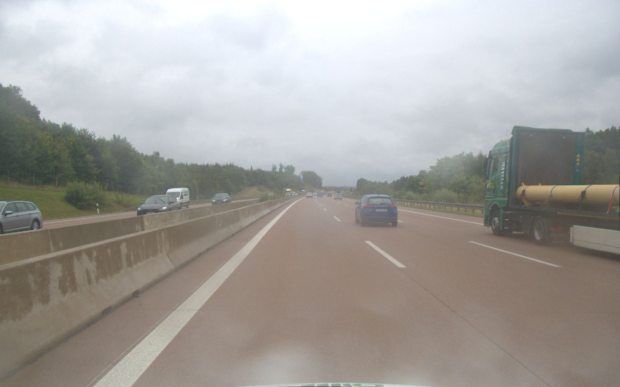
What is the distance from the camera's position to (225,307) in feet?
23.3

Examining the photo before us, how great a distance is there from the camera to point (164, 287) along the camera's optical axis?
8.50 meters

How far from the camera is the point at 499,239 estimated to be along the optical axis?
17967 millimetres

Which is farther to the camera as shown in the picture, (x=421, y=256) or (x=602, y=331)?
(x=421, y=256)

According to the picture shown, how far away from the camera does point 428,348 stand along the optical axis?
529 cm

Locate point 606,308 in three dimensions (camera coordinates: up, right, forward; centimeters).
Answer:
(-157, 404, 723)

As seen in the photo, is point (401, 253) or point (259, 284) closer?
point (259, 284)

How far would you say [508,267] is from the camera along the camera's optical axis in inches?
438

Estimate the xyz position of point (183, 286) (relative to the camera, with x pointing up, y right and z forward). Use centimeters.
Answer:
(-149, -213, 846)

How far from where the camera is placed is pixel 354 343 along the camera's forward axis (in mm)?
5420

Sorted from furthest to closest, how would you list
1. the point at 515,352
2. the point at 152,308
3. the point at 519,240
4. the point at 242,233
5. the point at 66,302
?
the point at 242,233
the point at 519,240
the point at 152,308
the point at 66,302
the point at 515,352

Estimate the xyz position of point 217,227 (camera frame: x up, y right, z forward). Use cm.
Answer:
(-111, -300, 1612)

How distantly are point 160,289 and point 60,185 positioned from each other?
7288cm

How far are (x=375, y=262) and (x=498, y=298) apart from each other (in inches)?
166

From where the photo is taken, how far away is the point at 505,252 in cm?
1402

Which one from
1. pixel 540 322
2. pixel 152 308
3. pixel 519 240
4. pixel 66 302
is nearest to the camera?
pixel 66 302

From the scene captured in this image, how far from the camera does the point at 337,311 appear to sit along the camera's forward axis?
22.4 ft

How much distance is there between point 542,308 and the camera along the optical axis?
7.13 meters

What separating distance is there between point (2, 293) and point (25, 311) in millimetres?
442

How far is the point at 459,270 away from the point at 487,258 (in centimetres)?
244

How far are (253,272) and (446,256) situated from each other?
5321mm

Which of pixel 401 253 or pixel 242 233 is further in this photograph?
pixel 242 233

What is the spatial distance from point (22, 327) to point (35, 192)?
59.4 metres
